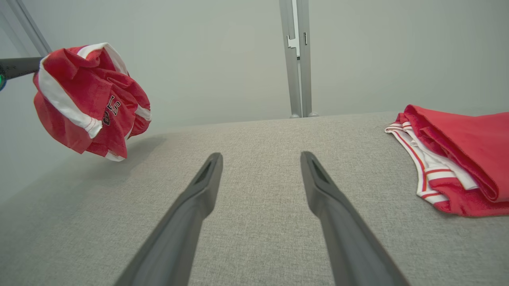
Report the depth value at the bunched garment. (Unit: meters) No need to be exact. Number only.
0.29
narrower than 0.3 m, the bunched garment?
Yep
